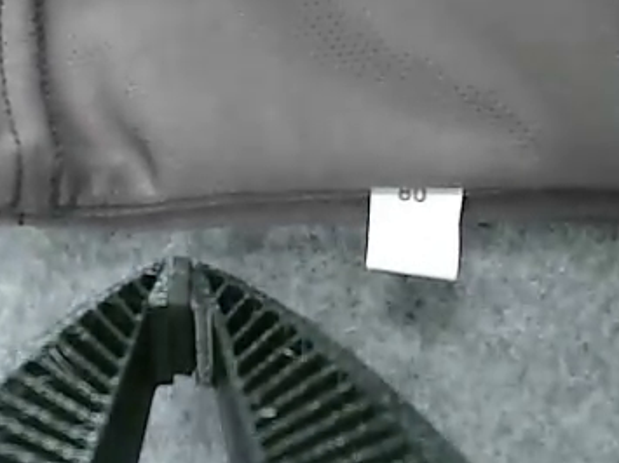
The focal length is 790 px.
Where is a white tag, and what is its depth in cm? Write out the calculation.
Pixel: (415, 230)
Endpoints: (366, 229), (458, 235)
Span in pixels = sqrt((458 - 366)**2 + (235 - 229)**2) = 92 px
Physical span ~ 1.4 cm
Distance = focal length * physical span / span in pixels = 790 * 1.4 / 92 = 12.0 cm
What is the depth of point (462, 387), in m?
0.135
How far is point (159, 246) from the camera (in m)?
0.137
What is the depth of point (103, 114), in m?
0.129
